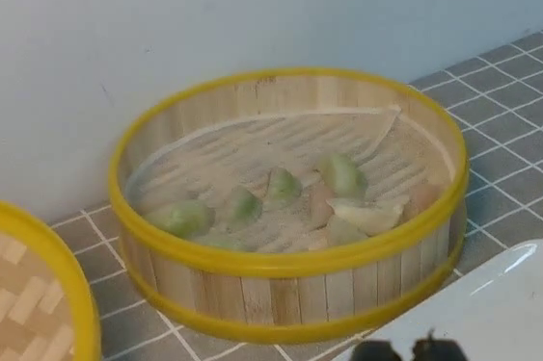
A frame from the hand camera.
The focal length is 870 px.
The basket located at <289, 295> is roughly 9.3in across.
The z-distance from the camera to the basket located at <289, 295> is 21.4in.
